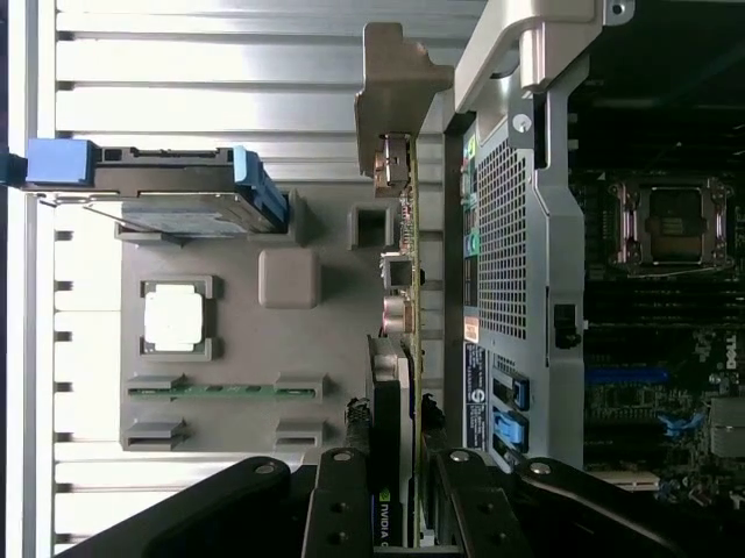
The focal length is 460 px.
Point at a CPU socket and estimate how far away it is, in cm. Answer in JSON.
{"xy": [671, 229], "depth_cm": 35.5}
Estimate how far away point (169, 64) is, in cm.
36.7
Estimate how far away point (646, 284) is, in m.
0.355
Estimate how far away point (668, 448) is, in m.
0.356
